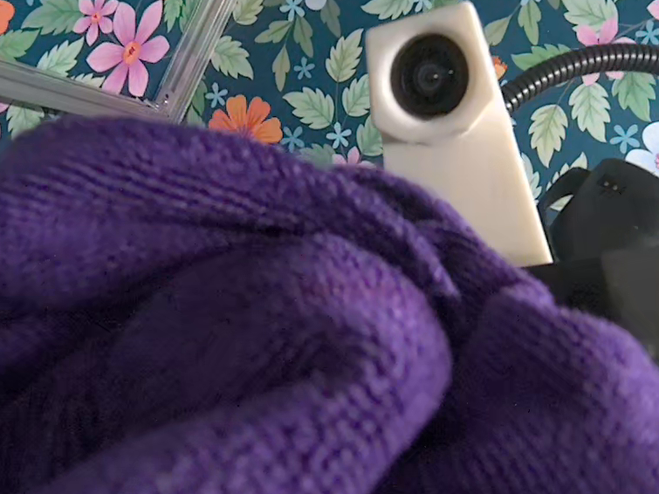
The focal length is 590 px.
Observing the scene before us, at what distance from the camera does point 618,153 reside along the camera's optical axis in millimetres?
699

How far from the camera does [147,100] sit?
0.850 m

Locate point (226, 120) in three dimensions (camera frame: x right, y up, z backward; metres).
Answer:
(-0.151, 0.174, -0.868)

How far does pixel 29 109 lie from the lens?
2.252 feet

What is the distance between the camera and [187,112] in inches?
35.02

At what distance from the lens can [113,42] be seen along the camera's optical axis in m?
0.733

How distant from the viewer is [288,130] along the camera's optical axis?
833 mm

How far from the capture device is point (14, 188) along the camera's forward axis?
0.235 feet

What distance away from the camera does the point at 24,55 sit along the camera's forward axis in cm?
63.1

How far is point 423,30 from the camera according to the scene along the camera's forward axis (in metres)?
0.160
